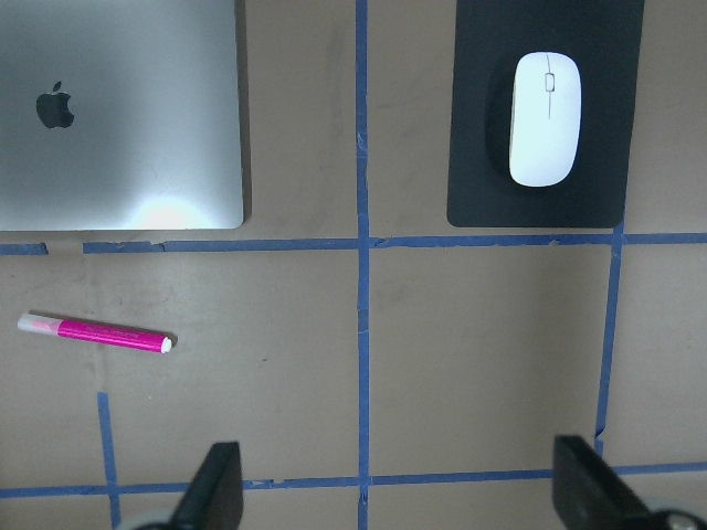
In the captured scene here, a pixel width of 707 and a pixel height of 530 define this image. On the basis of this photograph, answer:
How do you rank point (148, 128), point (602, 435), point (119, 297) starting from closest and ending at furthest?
1. point (148, 128)
2. point (119, 297)
3. point (602, 435)

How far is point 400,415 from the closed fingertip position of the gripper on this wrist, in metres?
0.348

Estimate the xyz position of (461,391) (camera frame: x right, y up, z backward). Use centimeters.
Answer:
(10.2, -12.0, -49.4)

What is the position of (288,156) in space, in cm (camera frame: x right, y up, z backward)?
(-5.7, 9.5, -44.2)

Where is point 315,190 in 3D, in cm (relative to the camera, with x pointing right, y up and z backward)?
(-3.5, 6.7, -44.9)

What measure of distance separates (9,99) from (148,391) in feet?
0.901

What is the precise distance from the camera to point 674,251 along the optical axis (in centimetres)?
47.8

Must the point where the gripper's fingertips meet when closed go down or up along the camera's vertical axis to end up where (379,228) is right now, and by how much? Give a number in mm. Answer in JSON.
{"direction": "up", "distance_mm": 92}

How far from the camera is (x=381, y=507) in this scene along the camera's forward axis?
0.514 metres

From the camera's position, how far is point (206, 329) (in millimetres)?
468

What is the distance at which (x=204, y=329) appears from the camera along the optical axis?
468 mm

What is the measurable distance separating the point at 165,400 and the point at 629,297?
44.7 centimetres

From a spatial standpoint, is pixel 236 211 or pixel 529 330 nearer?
pixel 236 211

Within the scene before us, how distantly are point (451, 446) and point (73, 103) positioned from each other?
45.9 cm

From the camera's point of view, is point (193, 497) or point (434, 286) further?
point (434, 286)

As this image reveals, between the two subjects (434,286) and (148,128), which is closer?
(148,128)

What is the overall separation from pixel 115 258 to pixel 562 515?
0.417 meters

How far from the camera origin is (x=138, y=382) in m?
0.474

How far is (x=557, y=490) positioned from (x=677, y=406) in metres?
0.459

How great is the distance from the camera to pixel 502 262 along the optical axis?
1.547 feet

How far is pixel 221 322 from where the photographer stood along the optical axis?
1.534 ft

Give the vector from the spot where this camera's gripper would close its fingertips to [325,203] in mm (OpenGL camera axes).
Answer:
(-38, 113, -292)

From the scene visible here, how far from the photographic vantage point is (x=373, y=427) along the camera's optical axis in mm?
496

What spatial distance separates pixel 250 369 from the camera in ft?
1.568

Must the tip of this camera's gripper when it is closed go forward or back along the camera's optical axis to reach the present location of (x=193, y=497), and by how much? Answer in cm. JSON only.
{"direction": "back", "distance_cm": 4.4}

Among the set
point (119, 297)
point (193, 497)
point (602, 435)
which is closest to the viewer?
point (193, 497)

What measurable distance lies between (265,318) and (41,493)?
0.278m
